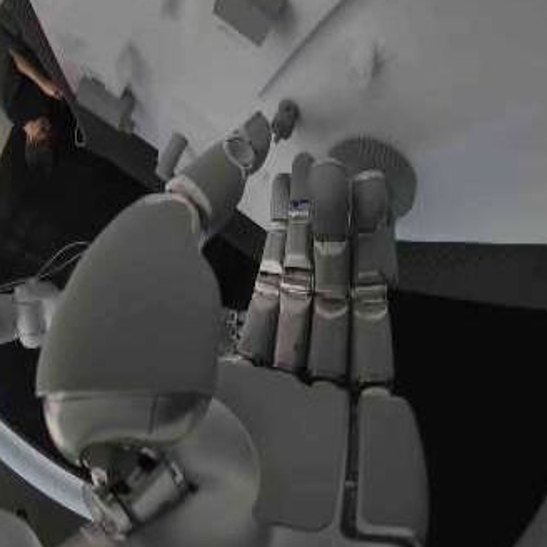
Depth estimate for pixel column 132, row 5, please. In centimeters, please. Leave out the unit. 7.4
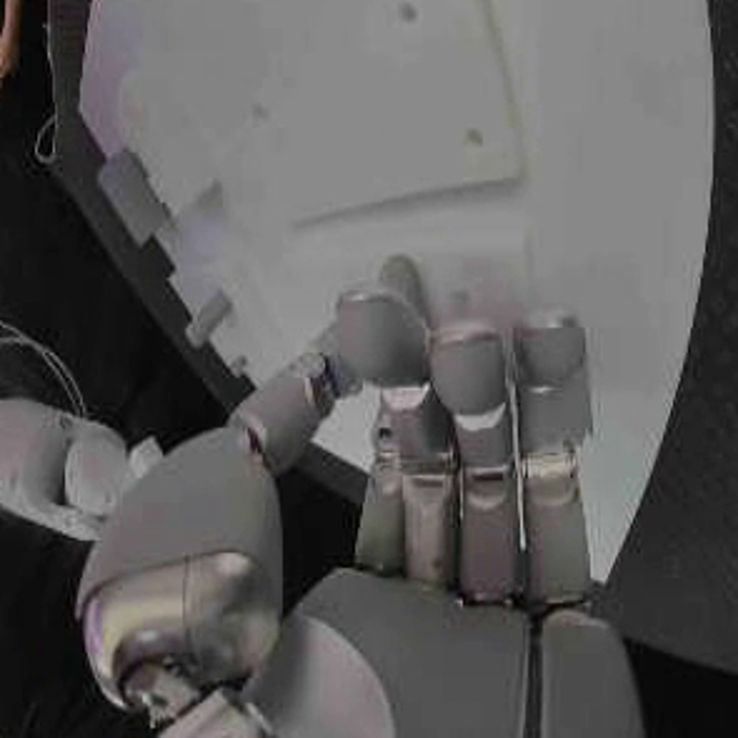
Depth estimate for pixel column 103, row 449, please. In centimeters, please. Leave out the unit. 29.6
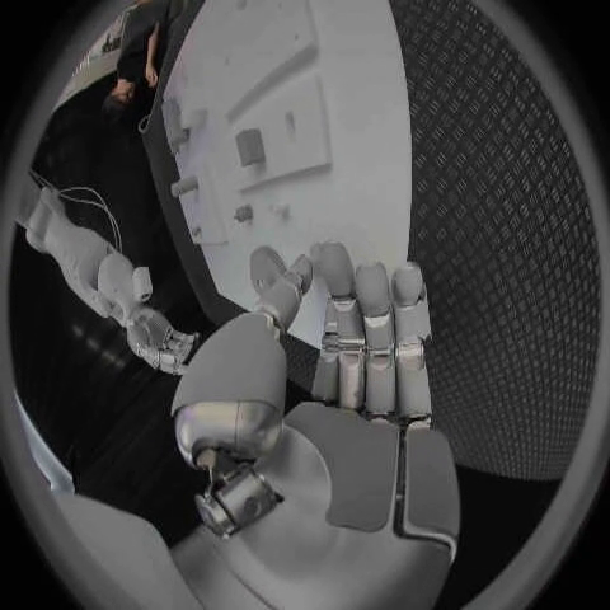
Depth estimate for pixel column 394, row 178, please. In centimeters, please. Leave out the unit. 8.5
